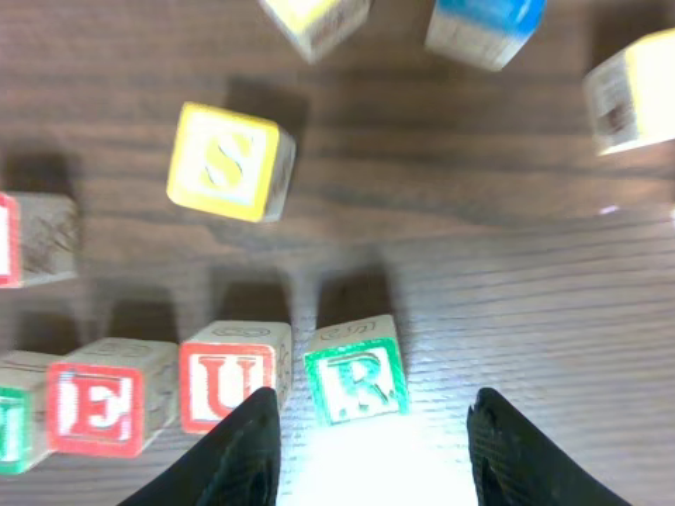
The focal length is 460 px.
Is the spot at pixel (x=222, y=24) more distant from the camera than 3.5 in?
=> Yep
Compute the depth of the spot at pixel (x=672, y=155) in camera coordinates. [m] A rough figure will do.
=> 0.16 m
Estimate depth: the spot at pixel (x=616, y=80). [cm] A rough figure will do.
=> 14 cm
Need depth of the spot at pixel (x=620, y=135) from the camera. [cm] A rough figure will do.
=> 14 cm
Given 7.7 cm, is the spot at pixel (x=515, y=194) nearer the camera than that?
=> Nope
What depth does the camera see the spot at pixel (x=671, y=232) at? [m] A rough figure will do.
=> 0.16 m
